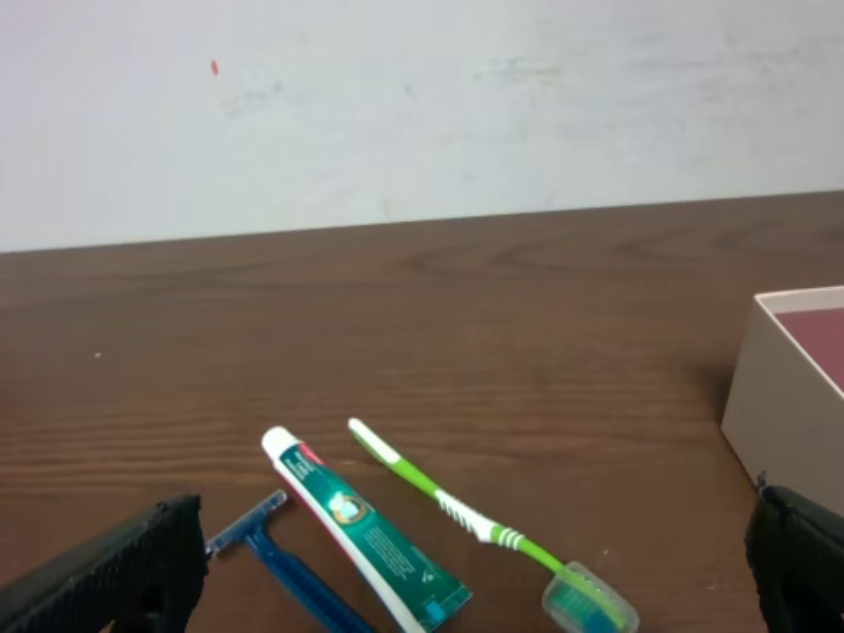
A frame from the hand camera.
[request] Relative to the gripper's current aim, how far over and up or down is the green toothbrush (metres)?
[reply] right: 0.051 metres and down: 0.141 metres
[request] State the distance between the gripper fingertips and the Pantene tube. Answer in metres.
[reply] about 0.180 metres
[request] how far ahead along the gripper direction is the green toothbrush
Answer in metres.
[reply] about 0.090 metres
